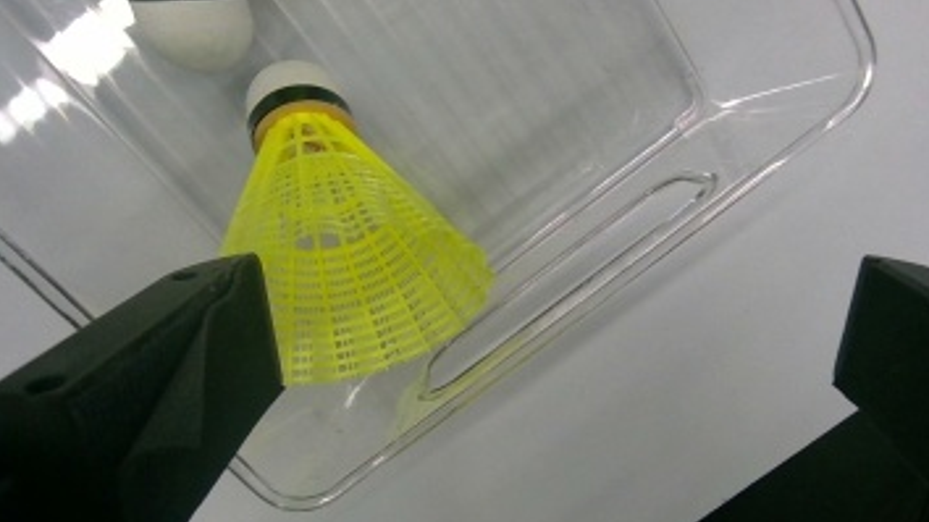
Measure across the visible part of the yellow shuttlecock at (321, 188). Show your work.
Real size ≈ 8.3 cm
Endpoints: (264, 68), (404, 359)
Apparent size = √((404 - 264)² + (359 - 68)²) = 323 px
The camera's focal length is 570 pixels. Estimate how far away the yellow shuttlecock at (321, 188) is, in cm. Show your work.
Distance from the camera = focal length · real size / apparent size = 570 · 8.3 / 323 = 14.6 cm
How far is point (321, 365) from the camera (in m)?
0.147
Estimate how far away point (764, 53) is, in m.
0.185
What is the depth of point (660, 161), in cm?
19.0
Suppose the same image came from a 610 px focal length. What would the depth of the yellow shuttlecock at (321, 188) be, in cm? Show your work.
Distance from the camera = focal length · real size / apparent size = 610 · 8.3 / 323 = 15.7 cm
